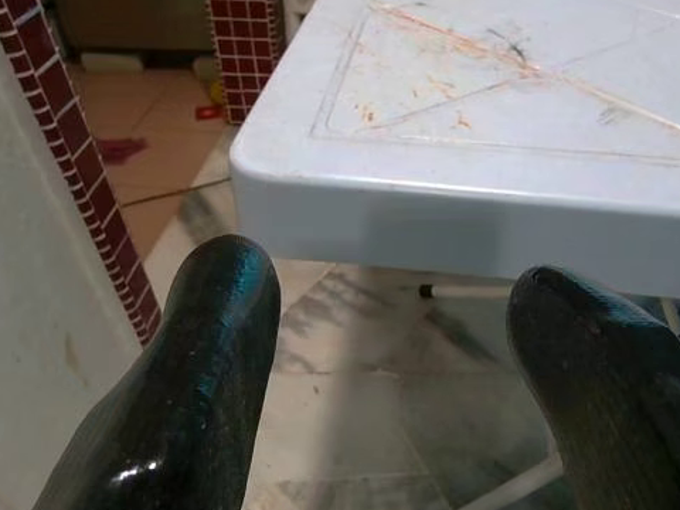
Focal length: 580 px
Q1. Is the gap between the camera and point (x=422, y=296) smaller than 210 centimetres?
A1. Yes

Q2. Is the gap between the camera and point (x=649, y=156) smaller than 40 centimetres?
A2. Yes

Q3. Is the gap between the camera and point (x=446, y=121) smaller than 38 centimetres?
A3. Yes

Q4. Is the gap between the camera and point (x=360, y=466) smaller than 59 centimetres?
A4. No

Q5. Is the gap between the camera and point (x=676, y=190) smaller than 50 centimetres?
A5. Yes

